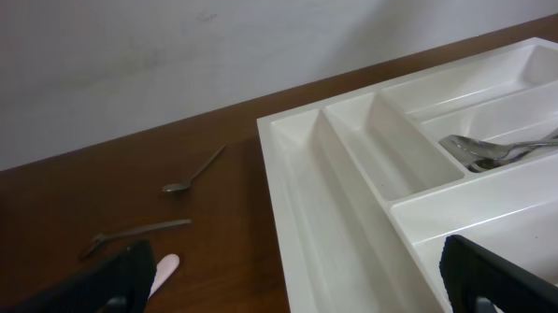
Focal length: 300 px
How far must I push the gripper forward so the fingertips line up with the metal spoon near <493, 150> in inches? Digits only.
Answer:
8.8
How far past the fingertips, in the pointing direction, is the tray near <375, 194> in inches? Digits only.
Answer:
5.8
side-to-side offset of the tray from fingertips
Answer in inches. Digits only. Positive means right.
Answer:
2.6
can u tell if the metal spoon near <493, 150> is left or right of gripper
Answer:
right
